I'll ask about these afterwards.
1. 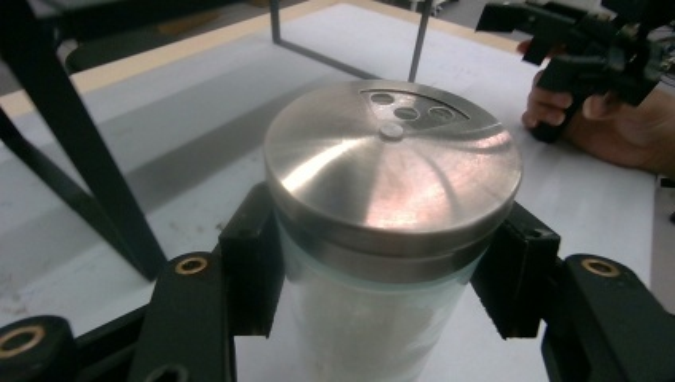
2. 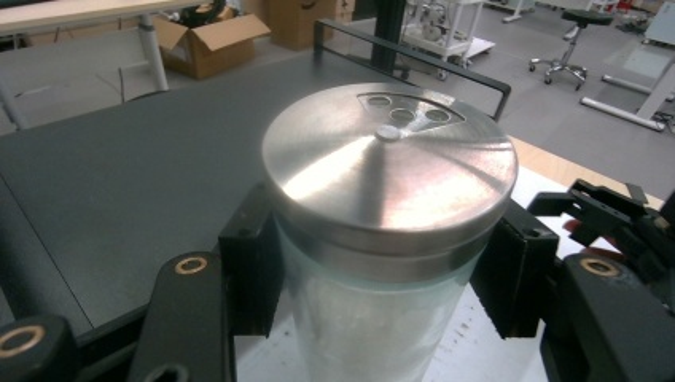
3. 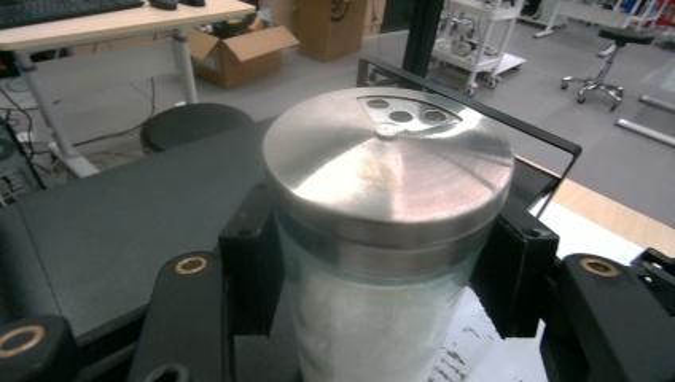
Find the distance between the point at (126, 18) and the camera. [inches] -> 41.9
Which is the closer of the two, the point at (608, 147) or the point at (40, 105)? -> point at (40, 105)
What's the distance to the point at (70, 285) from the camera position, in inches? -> 6.3
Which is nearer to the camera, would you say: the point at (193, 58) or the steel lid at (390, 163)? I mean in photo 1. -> steel lid at (390, 163)
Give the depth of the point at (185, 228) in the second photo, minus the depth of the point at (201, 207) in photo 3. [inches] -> -1.3
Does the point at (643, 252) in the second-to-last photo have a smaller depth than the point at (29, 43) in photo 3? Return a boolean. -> true
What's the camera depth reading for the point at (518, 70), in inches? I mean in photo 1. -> 18.4
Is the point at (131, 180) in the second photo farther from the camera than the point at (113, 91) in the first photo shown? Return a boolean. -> false
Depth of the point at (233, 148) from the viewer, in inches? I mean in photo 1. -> 12.0
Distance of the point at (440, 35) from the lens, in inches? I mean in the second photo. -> 103.4
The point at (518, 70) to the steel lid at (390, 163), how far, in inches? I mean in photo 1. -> 19.7
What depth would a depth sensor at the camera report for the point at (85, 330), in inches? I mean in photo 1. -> 7.3
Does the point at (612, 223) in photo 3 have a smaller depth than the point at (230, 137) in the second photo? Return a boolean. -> false
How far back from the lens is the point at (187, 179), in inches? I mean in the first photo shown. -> 10.8
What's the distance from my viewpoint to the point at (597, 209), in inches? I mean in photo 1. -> 11.2
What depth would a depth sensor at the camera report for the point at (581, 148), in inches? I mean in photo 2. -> 80.2
